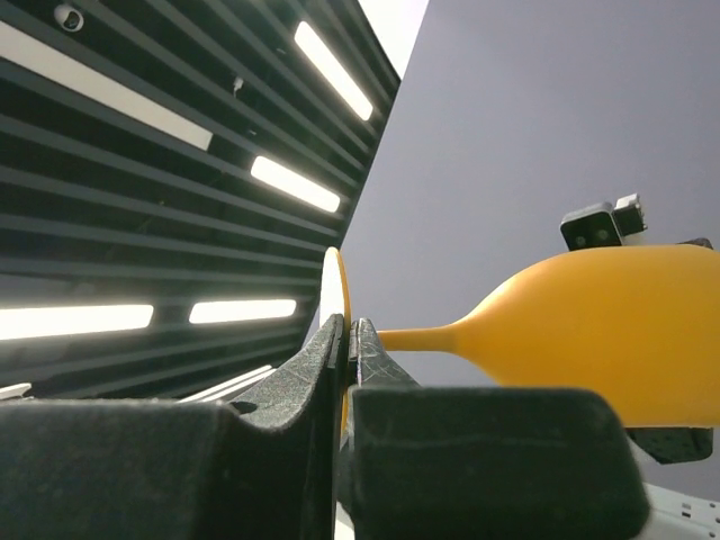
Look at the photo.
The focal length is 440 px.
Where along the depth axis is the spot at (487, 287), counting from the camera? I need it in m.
About 0.852 metres
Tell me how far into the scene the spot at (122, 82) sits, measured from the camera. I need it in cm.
About 155.9 centimetres
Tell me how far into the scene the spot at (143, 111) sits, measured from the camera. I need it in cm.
About 167.4 centimetres
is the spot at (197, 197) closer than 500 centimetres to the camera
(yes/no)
Yes
